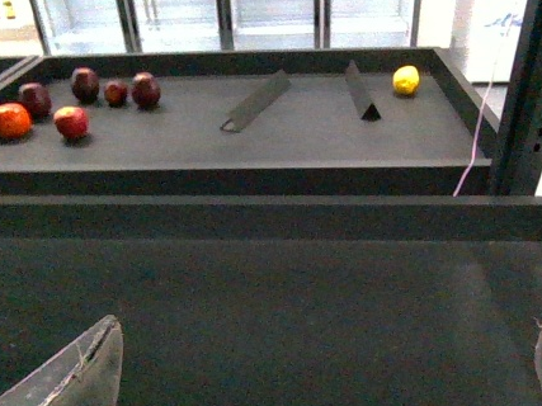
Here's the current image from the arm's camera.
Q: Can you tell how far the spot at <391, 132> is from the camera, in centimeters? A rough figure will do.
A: 116 cm
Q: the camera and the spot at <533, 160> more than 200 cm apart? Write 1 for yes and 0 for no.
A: 0
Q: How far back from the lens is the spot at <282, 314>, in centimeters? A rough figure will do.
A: 66 cm
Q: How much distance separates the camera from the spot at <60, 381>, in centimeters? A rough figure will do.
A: 8 cm
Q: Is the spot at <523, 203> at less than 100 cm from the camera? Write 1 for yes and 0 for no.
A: 1
